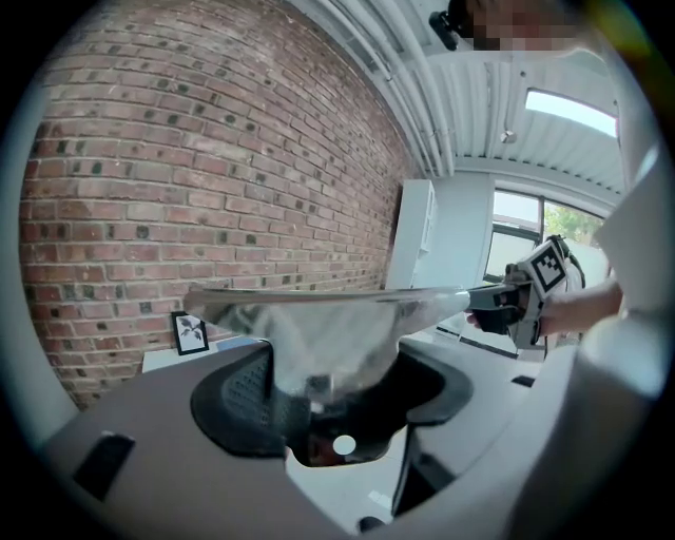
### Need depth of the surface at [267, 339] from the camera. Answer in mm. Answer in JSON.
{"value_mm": 70}

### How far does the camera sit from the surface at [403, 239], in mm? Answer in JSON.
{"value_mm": 1437}

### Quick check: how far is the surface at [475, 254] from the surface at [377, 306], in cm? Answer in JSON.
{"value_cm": 289.5}

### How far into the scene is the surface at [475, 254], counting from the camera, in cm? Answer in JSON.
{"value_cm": 202.5}

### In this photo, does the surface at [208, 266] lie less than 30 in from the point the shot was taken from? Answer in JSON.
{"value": true}

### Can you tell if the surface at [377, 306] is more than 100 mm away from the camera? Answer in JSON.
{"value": false}

